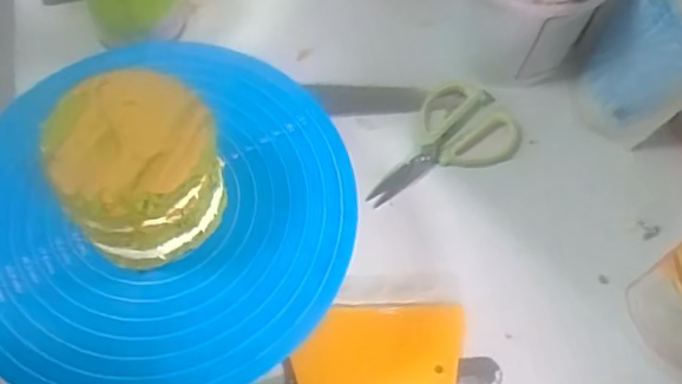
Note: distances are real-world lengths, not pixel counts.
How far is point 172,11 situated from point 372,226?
0.32 metres

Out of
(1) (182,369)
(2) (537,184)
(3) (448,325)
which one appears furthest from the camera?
(2) (537,184)

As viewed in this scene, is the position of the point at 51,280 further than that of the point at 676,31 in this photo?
No

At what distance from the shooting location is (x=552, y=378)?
560 millimetres

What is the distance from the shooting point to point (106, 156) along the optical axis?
39.1 centimetres

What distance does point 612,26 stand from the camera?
66.0cm

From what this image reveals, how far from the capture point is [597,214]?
2.096ft

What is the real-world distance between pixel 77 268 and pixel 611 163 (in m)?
0.50

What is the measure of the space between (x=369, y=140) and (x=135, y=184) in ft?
1.06

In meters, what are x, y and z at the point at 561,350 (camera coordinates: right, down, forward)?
(0.183, 0.132, 0.572)

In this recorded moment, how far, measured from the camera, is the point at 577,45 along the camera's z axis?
27.40 inches

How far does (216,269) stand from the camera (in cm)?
45.8

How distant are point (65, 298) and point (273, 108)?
20.8 centimetres

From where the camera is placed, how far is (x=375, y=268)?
60.3cm

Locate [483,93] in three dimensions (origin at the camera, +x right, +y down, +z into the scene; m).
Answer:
(0.147, -0.102, 0.697)

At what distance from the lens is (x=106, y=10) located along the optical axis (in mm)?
694

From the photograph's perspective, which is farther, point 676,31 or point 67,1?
point 67,1

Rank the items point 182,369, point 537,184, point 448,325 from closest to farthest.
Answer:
1. point 182,369
2. point 448,325
3. point 537,184

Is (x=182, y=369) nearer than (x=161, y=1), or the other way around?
(x=182, y=369)

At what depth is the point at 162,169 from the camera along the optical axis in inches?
15.13

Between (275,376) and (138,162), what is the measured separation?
240 millimetres

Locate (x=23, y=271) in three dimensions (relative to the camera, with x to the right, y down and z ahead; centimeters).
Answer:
(-21.9, 5.5, 44.8)

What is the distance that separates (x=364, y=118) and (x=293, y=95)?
16.8cm
